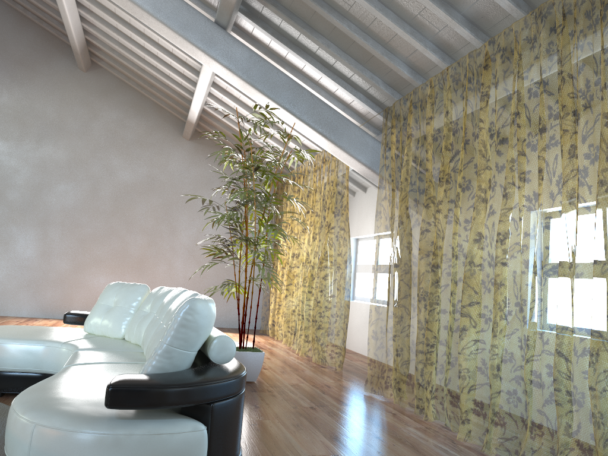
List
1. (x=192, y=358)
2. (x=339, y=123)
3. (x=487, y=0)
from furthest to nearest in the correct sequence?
(x=339, y=123) > (x=487, y=0) > (x=192, y=358)

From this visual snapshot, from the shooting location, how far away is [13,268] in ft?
27.2

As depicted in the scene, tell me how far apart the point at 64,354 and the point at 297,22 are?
3.26 meters

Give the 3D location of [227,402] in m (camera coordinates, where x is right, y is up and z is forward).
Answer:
(-0.29, -0.67, 2.02)

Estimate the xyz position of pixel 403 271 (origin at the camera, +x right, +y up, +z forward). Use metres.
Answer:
(2.82, -1.24, 14.95)

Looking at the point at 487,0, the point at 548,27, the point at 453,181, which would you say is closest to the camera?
the point at 487,0

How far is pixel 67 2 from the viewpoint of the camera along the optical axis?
6.57m

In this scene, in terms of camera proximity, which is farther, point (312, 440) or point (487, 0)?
point (487, 0)

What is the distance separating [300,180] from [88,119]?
14.3 meters

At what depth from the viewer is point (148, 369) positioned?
6.67 feet

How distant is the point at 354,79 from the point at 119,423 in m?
4.04

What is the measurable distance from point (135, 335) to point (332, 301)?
10715 millimetres

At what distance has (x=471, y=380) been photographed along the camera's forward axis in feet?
39.7

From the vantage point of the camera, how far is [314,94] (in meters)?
5.14

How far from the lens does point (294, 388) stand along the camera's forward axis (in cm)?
446

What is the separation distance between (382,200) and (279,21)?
764 centimetres

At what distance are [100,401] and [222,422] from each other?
0.46m

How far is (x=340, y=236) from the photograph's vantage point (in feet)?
58.0

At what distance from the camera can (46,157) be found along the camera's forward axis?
28.0ft

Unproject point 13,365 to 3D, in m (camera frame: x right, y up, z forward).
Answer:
(-1.88, -0.89, 3.42)

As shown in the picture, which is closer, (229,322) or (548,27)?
(548,27)

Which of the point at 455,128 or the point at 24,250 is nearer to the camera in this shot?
the point at 24,250

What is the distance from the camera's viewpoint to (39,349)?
3458 mm
